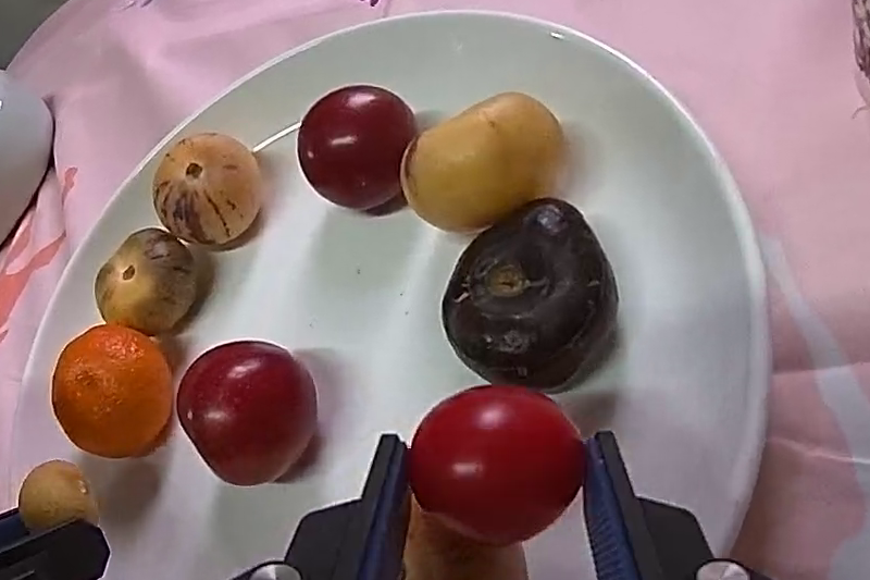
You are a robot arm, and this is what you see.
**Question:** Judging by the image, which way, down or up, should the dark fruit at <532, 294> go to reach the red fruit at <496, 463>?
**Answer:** Down

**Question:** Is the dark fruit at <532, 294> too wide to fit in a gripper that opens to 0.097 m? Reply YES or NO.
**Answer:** NO

